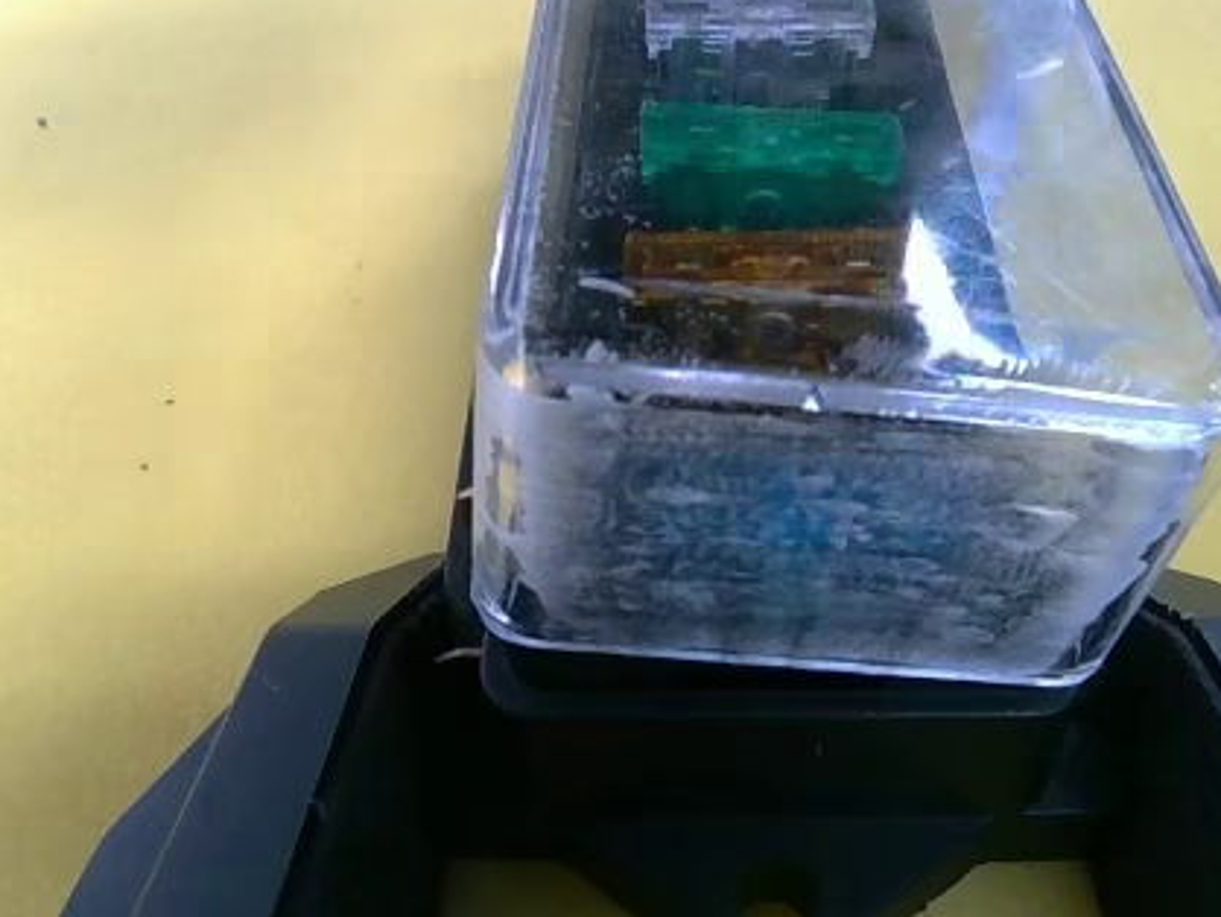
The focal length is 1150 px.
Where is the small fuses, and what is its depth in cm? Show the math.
Pixel: (775, 156)
Edge pixels: (641, 162), (900, 176)
Size in the image = √((900 − 641)² + (176 − 162)²) = 259 px
Real size ≈ 1.7 cm
Distance from the camera = focal length × real size / size in the image = 1150 × 1.7 / 259 = 7.5 cm
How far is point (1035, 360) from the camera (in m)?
0.066
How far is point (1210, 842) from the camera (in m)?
0.068
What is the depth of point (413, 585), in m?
0.080
